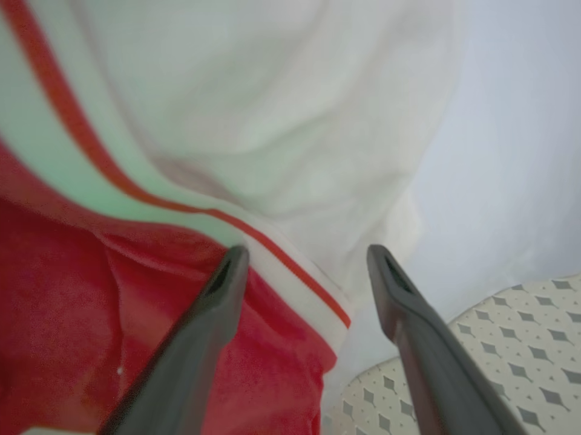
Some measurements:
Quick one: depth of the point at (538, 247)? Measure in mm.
243 millimeters
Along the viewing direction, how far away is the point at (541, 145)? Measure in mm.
218 millimeters
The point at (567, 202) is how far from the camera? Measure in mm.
238 millimeters
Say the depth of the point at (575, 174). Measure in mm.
232 millimeters
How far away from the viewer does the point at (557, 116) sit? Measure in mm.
214 millimeters
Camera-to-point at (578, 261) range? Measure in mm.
260 millimeters
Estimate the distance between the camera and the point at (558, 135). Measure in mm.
219 millimeters
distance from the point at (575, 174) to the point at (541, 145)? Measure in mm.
51 millimeters
